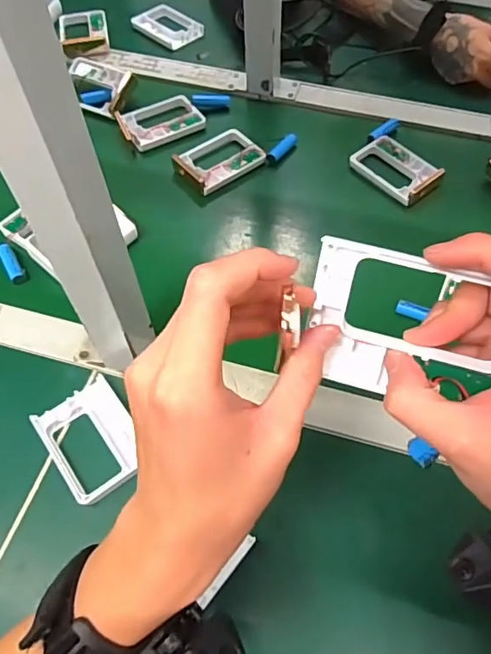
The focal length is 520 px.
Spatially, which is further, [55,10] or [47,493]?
[55,10]

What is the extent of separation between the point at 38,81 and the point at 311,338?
17.4cm

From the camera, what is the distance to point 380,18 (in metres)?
0.74

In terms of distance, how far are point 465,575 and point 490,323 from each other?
0.13 metres

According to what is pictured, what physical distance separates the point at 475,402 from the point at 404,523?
8.70 inches

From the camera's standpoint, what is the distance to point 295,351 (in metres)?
0.22

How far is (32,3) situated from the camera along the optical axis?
0.23 metres

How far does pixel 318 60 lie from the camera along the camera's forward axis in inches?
28.23

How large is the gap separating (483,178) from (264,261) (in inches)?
20.75

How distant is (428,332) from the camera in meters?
0.23

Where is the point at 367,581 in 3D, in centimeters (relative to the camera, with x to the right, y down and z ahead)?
(9.3, 18.9, 38.8)

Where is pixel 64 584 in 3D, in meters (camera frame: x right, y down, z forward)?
(-0.083, 0.120, 0.252)

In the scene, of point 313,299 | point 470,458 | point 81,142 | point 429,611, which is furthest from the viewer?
point 429,611

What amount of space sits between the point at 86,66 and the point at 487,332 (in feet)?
2.24

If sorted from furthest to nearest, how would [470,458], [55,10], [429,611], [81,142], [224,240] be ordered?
[55,10]
[224,240]
[429,611]
[81,142]
[470,458]

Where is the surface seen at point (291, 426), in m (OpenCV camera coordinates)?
(0.020, 0.041, 0.218)

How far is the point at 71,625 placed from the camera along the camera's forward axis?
238 mm

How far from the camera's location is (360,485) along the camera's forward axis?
16.04 inches

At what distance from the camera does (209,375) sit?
0.19 meters

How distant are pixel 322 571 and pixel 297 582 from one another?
20 mm

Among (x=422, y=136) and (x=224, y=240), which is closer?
(x=224, y=240)

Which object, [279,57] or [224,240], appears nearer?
[224,240]

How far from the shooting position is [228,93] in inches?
28.35
